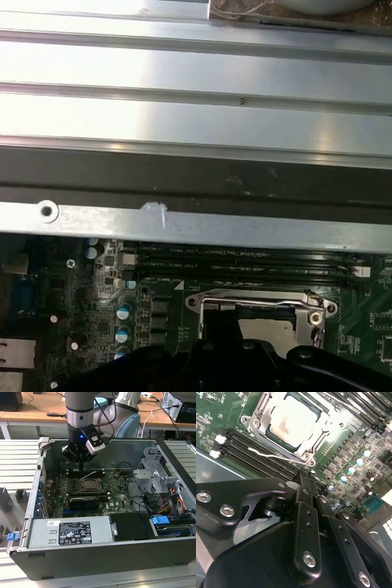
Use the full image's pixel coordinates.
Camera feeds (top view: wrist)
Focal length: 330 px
lens-to-point at (76, 336) distance: 8 inches
true distance the cpu cover at (256, 303) to the point at (299, 353): 4 inches
the tall back wall at (203, 221) z-depth: 3 inches
distance the tall back wall at (203, 221) to the point at (181, 137): 7 inches
Euclidean the point at (157, 287)–the point at (62, 31): 8 inches
